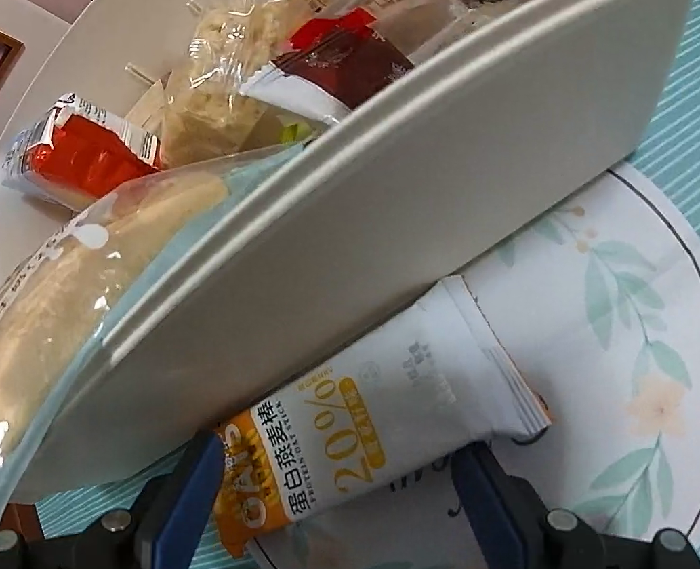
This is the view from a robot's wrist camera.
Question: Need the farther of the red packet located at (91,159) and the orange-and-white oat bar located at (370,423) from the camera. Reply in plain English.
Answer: The red packet sits farther back.

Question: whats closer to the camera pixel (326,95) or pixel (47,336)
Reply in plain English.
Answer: Pixel (47,336) is in front.

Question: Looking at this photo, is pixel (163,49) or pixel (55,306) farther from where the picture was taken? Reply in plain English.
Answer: Pixel (163,49) is the farther one.

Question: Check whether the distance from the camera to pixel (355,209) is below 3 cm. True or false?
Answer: false

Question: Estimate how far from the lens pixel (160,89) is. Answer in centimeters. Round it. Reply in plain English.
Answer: About 22 cm from the camera.

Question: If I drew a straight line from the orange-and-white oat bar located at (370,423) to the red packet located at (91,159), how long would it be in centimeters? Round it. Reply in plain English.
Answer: roughly 14 cm

